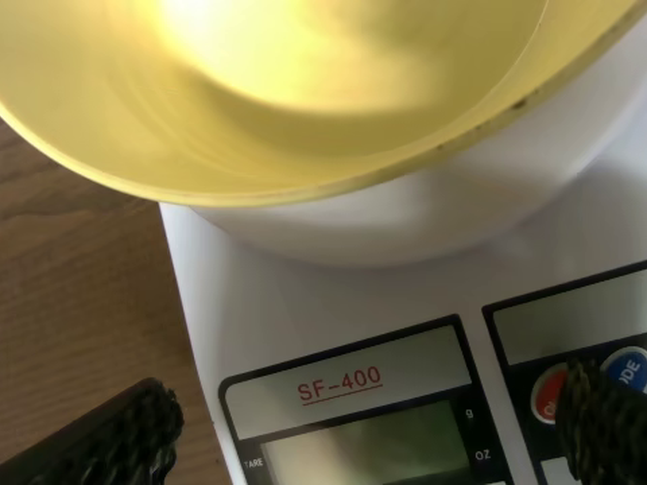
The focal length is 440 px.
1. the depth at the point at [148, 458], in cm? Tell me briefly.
I'd say 9.1 centimetres.
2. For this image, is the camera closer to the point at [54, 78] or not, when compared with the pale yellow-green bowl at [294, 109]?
Yes
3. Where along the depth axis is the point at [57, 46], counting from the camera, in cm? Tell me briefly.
The point at [57, 46] sits about 8.1 centimetres away.
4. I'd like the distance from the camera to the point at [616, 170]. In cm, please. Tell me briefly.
Approximately 9.2 centimetres.
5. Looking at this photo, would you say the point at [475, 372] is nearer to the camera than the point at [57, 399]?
Yes
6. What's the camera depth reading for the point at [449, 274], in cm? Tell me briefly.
That's 10.3 centimetres.
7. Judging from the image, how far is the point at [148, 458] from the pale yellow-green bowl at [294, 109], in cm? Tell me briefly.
8.0 centimetres
